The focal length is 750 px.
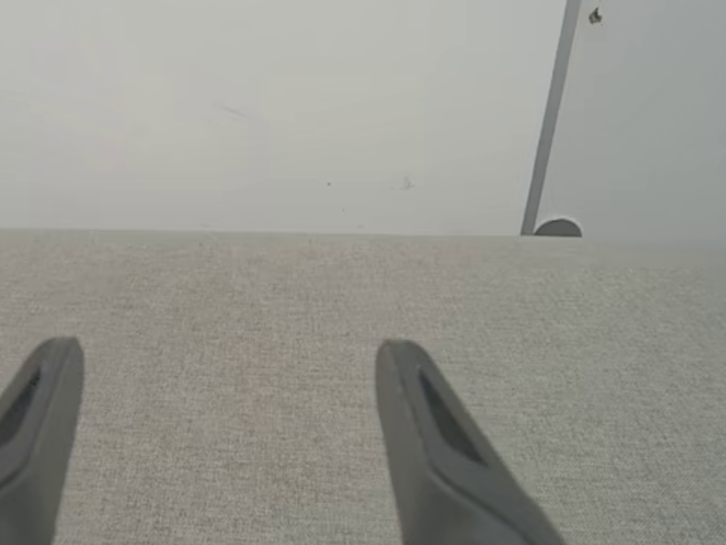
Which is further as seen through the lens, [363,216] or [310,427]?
[363,216]

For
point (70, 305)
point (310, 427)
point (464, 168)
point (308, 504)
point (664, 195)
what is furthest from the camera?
point (664, 195)

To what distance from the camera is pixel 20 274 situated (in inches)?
13.77

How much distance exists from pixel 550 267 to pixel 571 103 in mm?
309

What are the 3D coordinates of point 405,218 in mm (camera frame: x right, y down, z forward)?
(33, -46, 642)

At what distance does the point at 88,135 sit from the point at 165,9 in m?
0.119

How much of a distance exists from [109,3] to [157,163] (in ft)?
0.424

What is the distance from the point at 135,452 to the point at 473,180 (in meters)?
0.443

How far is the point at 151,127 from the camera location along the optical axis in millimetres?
580

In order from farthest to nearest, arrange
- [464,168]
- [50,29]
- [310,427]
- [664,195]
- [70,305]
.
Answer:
[664,195], [464,168], [50,29], [70,305], [310,427]

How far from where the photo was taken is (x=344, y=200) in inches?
24.78

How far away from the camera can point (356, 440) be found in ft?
0.866

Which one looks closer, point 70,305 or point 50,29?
point 70,305

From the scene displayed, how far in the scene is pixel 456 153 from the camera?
62.0 cm

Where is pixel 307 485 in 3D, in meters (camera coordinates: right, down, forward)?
(-0.018, 0.069, 0.242)

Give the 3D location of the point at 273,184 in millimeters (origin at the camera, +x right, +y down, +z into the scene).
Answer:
(-74, -73, 616)

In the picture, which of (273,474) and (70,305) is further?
(70,305)

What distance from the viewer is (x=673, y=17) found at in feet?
2.108

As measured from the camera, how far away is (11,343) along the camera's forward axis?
29.1 centimetres

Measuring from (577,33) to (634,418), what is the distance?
1.416 ft

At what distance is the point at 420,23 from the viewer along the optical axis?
567mm

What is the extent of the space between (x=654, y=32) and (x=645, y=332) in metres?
0.382

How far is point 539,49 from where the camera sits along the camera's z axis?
23.06 inches
